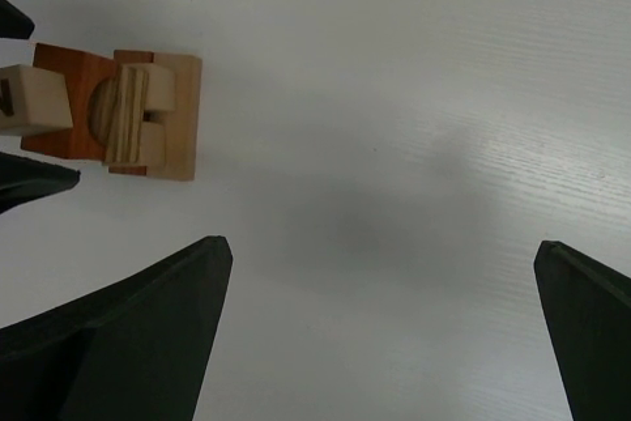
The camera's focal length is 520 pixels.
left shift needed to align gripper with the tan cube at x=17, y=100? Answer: yes
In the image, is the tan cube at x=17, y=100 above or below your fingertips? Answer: above
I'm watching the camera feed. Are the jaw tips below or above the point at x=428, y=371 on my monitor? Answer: above
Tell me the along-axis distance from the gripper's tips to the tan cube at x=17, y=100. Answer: 4.4 in
